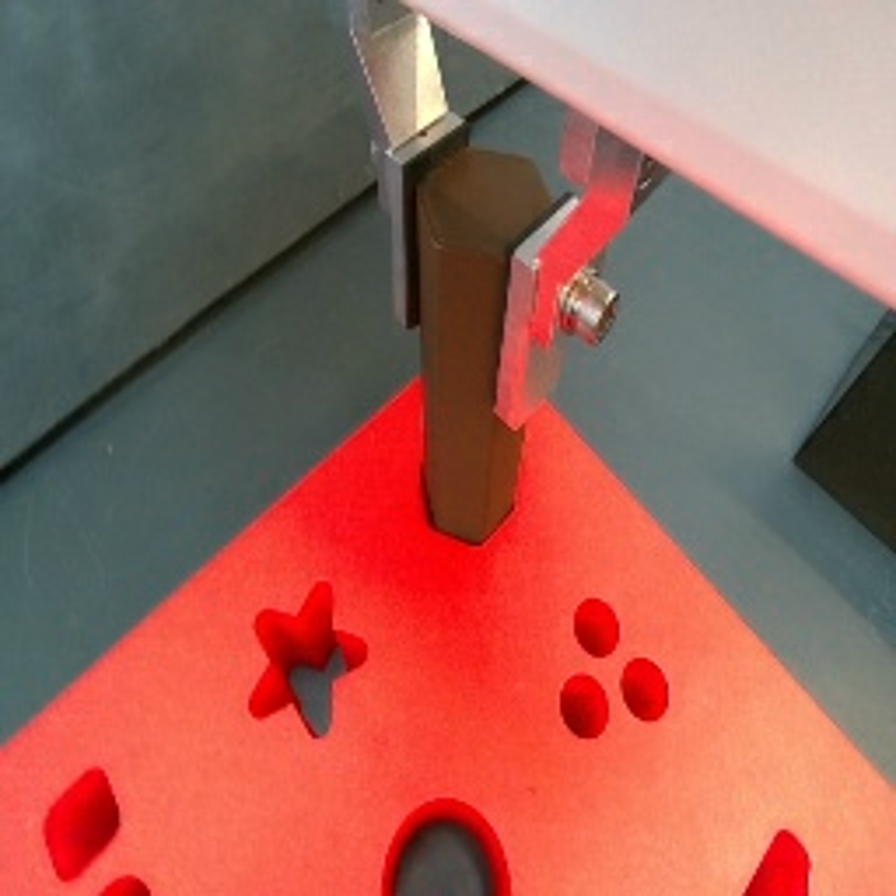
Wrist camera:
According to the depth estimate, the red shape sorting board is 17.2 cm from the camera.
